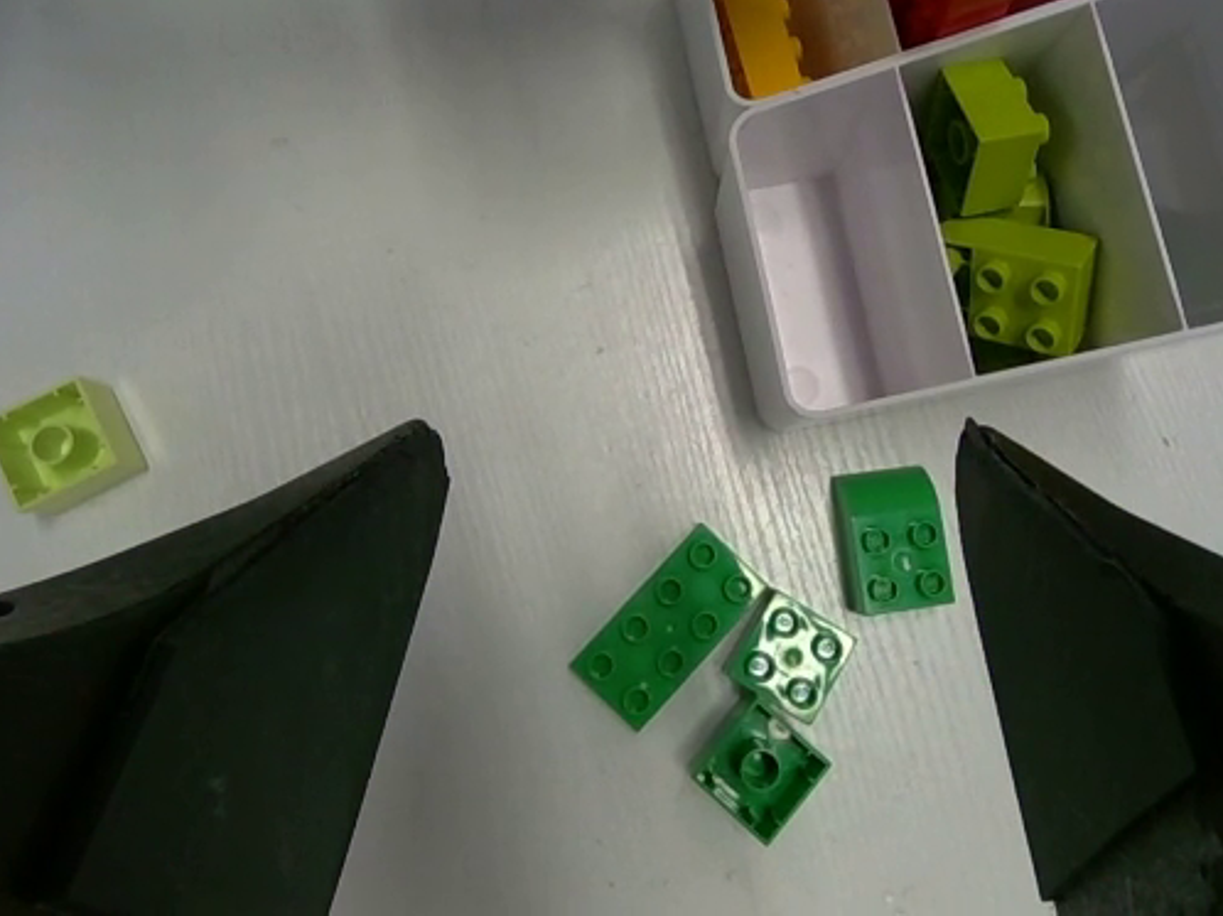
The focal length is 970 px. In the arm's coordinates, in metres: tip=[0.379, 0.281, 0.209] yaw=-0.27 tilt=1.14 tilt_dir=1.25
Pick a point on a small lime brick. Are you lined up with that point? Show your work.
Small lime brick: at (65, 448)
Going straight down, the gripper lands at: (651, 524)
Gap right in the image ≈ -0.189 m
Gap up in the image ≈ 0.018 m
Image right, in the arm's axes = (cos(yaw), sin(yaw)) = (cos(-0.27), sin(-0.27)) = (0.964, -0.267)
Image up, in the arm's axes = (-sin(yaw), cos(yaw)) = (0.267, 0.964)
Move = gap right × image right + gap up × image up = -0.189 × (0.964, -0.267) + 0.018 × (0.267, 0.964) = (-0.177, 0.068) m
Target = tip + move = (0.379, 0.281) + (-0.177, 0.068) = (0.202, 0.349) m
Length of the move = √((-0.177)² + 0.068²) = 0.190 m
Lined up (within 0.02 m)? 0.190 ≥ 0.02, so no
